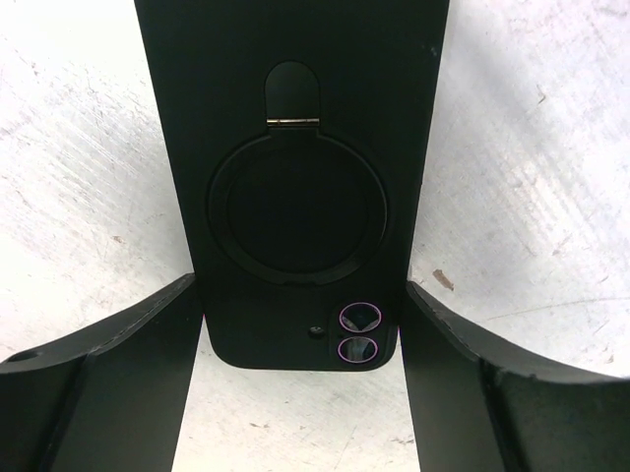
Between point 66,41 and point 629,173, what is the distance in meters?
0.173

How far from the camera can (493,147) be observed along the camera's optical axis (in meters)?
0.118

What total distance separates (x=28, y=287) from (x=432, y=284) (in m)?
0.166

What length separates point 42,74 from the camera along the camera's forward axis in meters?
0.112

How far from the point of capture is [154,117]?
11.8 cm

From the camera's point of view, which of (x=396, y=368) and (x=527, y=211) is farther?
(x=396, y=368)

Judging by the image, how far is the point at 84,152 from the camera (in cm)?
12.5

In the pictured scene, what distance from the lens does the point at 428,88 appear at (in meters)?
0.100

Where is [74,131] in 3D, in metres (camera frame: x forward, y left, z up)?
(0.122, 0.076, 0.035)

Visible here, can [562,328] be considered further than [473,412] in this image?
Yes

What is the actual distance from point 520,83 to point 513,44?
0.011 meters

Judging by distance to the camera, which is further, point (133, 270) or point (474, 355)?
point (133, 270)

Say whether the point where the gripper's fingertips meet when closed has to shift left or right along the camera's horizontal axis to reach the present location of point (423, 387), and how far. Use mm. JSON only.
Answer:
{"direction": "right", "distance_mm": 36}

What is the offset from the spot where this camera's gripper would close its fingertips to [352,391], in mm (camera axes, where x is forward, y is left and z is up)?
(39, -24, -57)

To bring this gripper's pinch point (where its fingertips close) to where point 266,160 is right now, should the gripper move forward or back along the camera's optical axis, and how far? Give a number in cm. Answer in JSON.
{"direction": "back", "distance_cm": 3.8}

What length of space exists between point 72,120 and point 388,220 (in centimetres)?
10.3

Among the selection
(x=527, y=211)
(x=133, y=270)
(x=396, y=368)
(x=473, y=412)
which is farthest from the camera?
(x=396, y=368)

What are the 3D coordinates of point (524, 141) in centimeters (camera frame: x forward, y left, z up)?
(11.7, -6.4, 3.0)

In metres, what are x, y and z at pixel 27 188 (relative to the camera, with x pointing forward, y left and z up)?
(0.134, 0.100, 0.018)

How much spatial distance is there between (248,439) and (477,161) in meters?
0.189

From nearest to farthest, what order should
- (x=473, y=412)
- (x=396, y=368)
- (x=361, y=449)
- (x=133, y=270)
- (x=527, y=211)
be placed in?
(x=473, y=412) < (x=527, y=211) < (x=133, y=270) < (x=396, y=368) < (x=361, y=449)

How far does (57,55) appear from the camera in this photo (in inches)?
4.30

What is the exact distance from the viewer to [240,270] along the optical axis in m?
0.132

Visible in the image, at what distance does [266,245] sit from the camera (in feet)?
0.413

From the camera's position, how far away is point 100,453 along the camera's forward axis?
78 millimetres

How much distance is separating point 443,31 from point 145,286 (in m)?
0.137

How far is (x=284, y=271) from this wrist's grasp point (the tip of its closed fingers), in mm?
20
